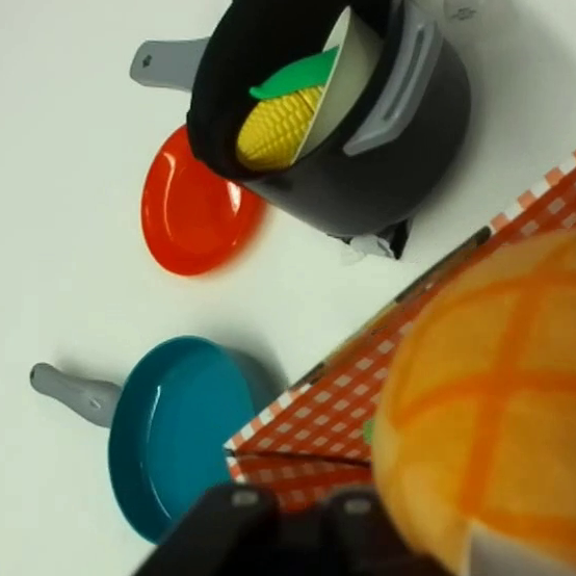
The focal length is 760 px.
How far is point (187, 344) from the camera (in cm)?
44.5
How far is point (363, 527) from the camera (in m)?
0.119
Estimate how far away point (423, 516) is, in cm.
11.0
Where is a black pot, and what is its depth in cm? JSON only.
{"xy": [360, 181], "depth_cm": 32.9}
